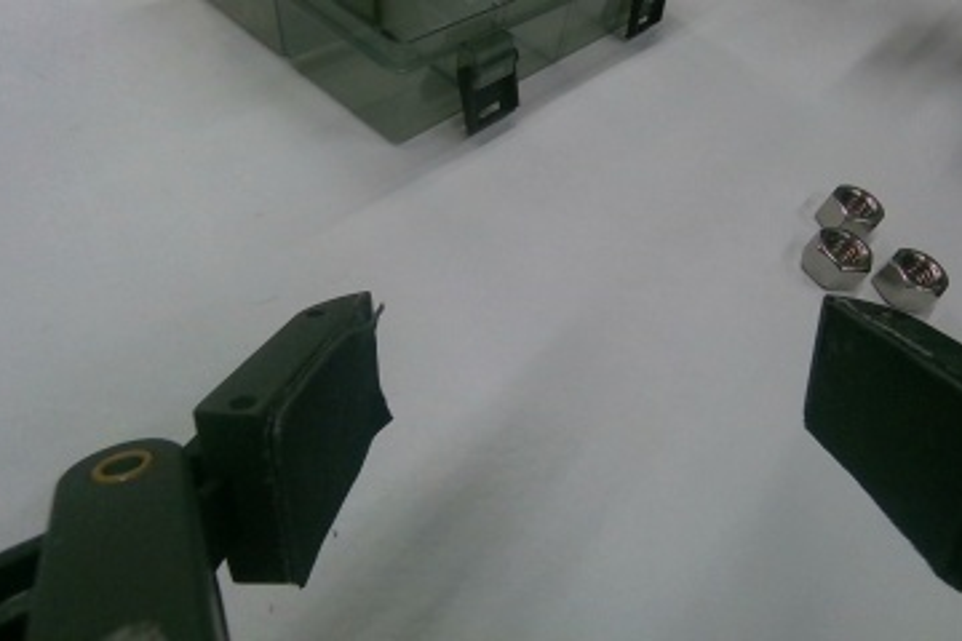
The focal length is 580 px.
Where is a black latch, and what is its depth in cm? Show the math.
Pixel: (490, 57)
Opposite edges: (487, 38), (487, 124)
Apparent span = 124 - 38 = 86 px
Physical span: about 3.2 cm
Distance = focal length * physical span / apparent span = 580 * 3.2 / 86 = 21.6 cm
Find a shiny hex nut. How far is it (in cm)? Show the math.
Pixel: (851, 209)
Opposite edges: (827, 203), (883, 218)
Apparent span = sqrt((883 - 827)^2 + (218 - 203)^2) = 58 px
Physical span: about 2.2 cm
Distance = focal length * physical span / apparent span = 580 * 2.2 / 58 = 22.0 cm
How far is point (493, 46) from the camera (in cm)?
20.3
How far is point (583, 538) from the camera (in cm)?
14.7
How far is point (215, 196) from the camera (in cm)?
18.6
